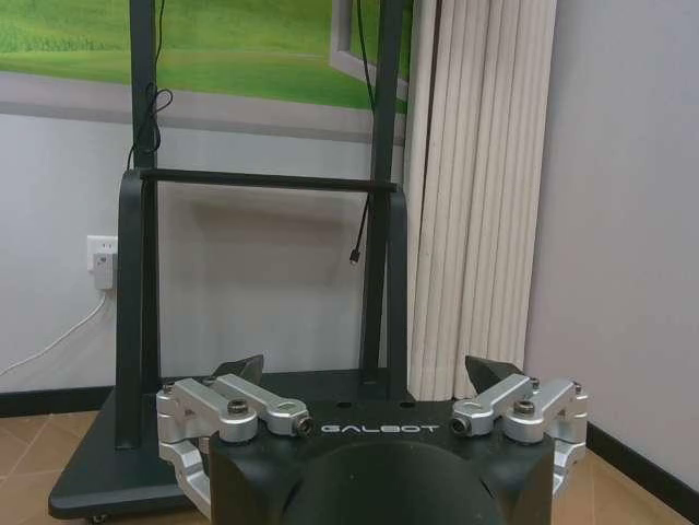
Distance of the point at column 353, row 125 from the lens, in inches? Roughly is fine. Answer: 43 inches
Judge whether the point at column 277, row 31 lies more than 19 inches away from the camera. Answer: Yes
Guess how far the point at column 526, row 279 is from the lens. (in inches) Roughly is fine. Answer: 46 inches
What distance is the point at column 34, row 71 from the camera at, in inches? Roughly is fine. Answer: 35 inches
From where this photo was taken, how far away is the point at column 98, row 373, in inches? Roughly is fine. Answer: 40 inches
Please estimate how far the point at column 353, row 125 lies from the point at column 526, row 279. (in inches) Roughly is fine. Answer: 24 inches
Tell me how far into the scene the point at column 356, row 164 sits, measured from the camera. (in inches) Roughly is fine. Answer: 44 inches
